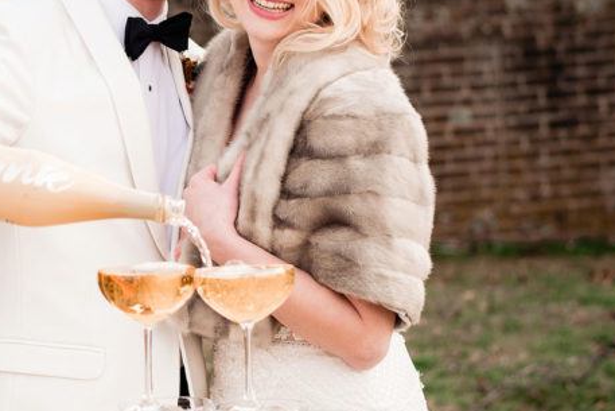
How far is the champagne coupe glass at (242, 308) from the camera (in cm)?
240.8
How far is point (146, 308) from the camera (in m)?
2.41
